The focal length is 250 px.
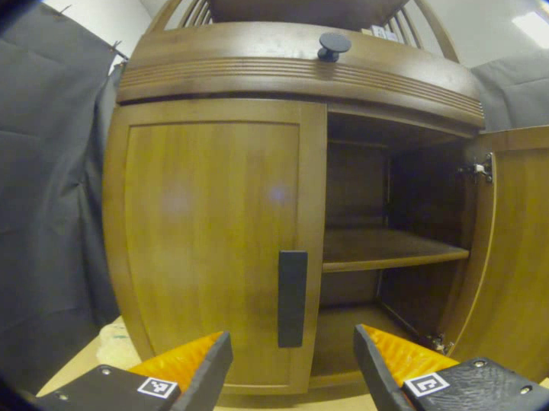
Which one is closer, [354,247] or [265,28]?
[265,28]

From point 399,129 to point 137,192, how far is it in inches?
16.99

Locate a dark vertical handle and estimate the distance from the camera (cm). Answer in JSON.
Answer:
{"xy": [292, 298], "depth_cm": 29.8}

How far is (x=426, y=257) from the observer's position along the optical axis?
32.8 cm

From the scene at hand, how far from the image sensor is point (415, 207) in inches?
21.45

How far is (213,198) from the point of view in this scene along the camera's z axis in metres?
0.305

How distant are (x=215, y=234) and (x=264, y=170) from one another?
11.4 cm

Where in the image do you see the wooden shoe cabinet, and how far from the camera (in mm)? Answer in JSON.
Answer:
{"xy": [300, 75], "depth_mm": 296}

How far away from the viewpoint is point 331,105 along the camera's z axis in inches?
12.27

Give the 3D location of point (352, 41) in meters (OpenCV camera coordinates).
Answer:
(0.124, -0.306, 0.297)

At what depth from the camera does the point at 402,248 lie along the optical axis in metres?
0.381

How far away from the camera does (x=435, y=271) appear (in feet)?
1.461

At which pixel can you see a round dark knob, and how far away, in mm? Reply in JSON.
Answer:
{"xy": [334, 45], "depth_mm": 263}

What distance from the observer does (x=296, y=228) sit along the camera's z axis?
1.034 ft

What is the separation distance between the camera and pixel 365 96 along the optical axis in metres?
0.304

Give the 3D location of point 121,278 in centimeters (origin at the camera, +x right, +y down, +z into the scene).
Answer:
(-23.3, 12.5, 30.2)

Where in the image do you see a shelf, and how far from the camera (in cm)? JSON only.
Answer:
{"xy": [383, 249], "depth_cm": 37.7}

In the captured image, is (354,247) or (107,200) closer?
(107,200)

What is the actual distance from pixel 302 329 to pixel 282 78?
0.400 metres

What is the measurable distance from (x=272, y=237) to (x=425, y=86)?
1.237 feet
